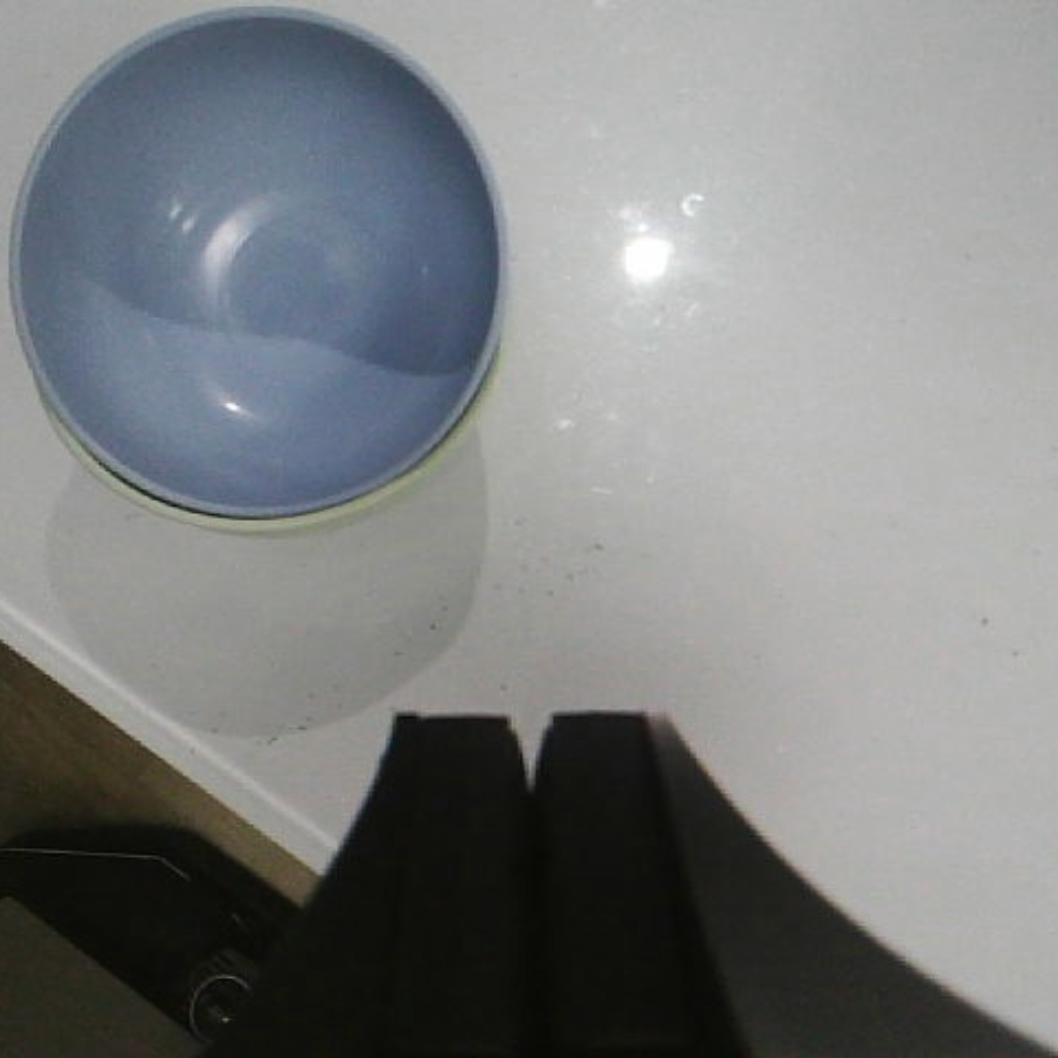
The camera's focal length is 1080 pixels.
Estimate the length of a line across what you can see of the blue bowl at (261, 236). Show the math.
Actual span ≈ 13.2 cm
Edges: (12, 264), (499, 264)
Apparent span = 499 - 12 = 487 px
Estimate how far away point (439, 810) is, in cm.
9.5
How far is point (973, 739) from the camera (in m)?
0.32
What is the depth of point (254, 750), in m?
0.33
